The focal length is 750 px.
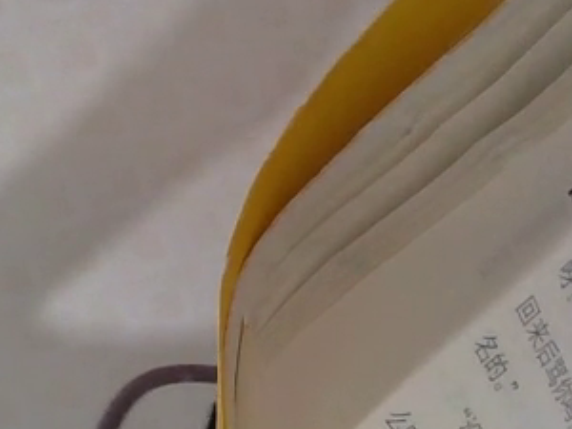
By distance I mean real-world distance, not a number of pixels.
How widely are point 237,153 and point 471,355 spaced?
0.440 meters

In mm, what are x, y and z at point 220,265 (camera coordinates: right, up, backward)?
(-52, -40, -585)

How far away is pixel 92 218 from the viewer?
0.549 meters

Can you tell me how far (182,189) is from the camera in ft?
1.856

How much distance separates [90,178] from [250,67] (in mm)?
145

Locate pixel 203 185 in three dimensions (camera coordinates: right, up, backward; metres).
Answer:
(-0.064, 0.022, -0.570)

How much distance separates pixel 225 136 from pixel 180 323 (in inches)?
5.88

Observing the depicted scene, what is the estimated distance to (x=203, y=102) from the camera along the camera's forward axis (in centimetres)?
56.0

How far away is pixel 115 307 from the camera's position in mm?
565

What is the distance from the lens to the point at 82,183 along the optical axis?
542 millimetres

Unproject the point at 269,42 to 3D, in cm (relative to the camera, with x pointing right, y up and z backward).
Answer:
(-1.3, 12.9, -56.8)

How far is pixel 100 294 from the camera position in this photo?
55.9cm

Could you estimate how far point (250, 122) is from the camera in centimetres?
57.4

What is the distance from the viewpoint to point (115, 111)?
0.542 metres

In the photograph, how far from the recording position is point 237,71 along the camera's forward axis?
0.564 meters
